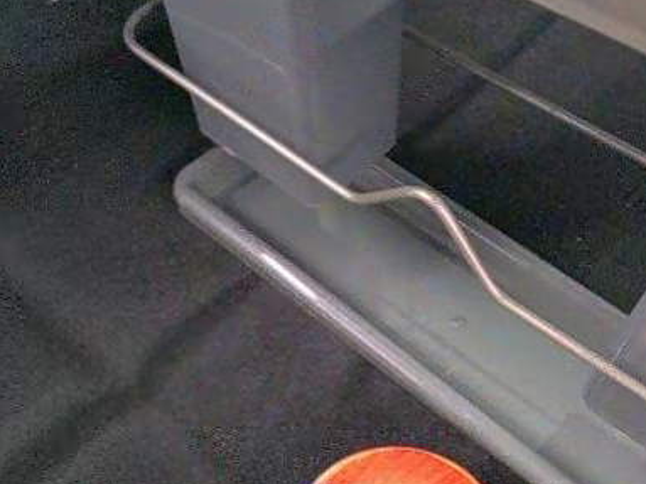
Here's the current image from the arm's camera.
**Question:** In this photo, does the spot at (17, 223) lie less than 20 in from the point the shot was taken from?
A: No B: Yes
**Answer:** B: Yes

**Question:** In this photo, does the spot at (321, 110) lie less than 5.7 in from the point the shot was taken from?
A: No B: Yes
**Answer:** A: No

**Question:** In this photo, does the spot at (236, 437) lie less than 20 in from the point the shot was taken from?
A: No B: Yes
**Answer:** B: Yes

